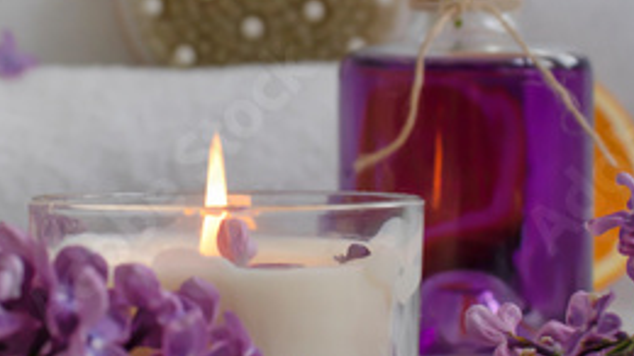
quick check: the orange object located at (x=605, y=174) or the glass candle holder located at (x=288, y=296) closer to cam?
the glass candle holder
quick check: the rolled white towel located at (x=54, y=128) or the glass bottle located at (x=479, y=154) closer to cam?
the glass bottle
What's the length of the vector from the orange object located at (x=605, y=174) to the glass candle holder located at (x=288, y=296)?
30.7 centimeters
